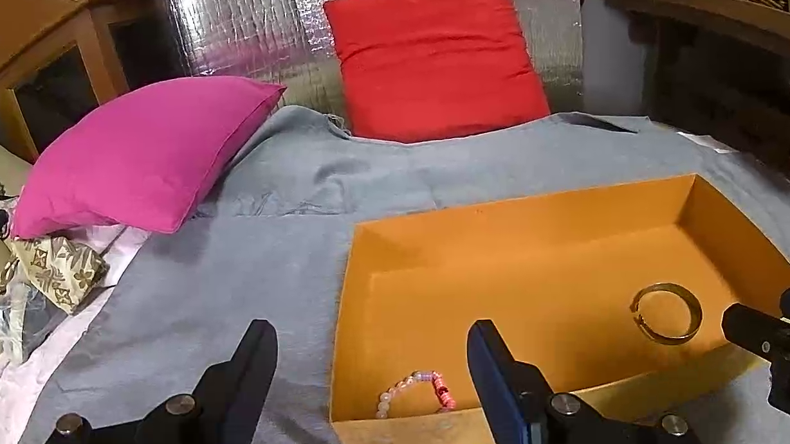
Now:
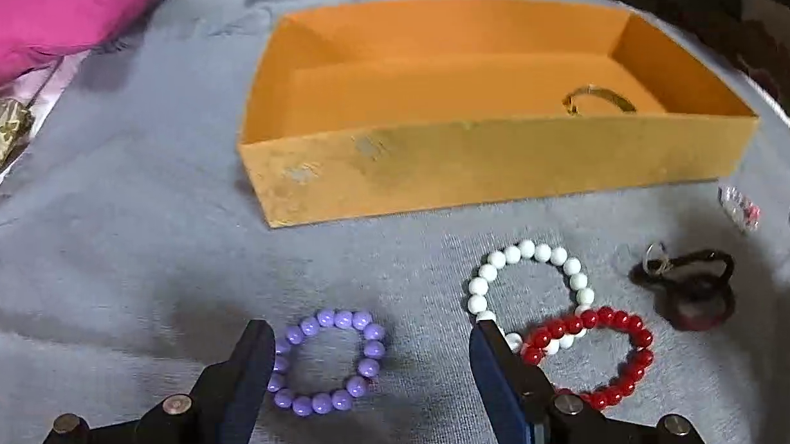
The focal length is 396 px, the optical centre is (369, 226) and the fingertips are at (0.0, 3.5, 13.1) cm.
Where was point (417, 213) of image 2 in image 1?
out of view
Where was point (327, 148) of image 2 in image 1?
[407, 426]
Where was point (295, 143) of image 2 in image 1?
[380, 423]
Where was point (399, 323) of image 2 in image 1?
out of view
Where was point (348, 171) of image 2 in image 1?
[425, 436]
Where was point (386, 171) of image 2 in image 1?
[460, 435]
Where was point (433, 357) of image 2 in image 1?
out of view
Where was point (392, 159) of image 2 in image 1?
[465, 429]
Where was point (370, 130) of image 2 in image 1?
[447, 415]
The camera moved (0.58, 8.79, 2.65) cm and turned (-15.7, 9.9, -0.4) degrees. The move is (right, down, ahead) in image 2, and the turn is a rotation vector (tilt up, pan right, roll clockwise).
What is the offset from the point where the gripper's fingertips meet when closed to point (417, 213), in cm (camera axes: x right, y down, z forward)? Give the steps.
Same point in image 1: out of view, so can't triangulate
Estimated depth ≈ 23.0 cm
Right of the camera = (x - centre x) × depth / focal length = (417 - 369) × 23.0 / 396 = 2.8 cm
Down from the camera = (y - centre y) × depth / focal length = (213 - 226) × 23.0 / 396 = -0.8 cm
From the fingertips = (right, down, depth) - fingertips = (2.8, -0.8, 23.0) - (0.0, 3.5, 13.1) = (2.8, -4.3, 9.9) cm
Is that point where the fingertips would close? no
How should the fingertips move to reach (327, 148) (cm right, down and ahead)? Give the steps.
Same point in image 1: (407, 426)
Lens distortion: too large to triangulate
Estimated depth ≈ 18.7 cm
Right of the camera = (x - centre x) × depth / focal length = (327 - 369) × 18.7 / 396 = -2.0 cm
Down from the camera = (y - centre y) × depth / focal length = (148 - 226) × 18.7 / 396 = -3.7 cm
From the fingertips = (right, down, depth) - fingertips = (-2.0, -3.7, 18.7) - (0.0, 3.5, 13.1) = (-2.0, -7.2, 5.6) cm
Is that point where the fingertips would close? no
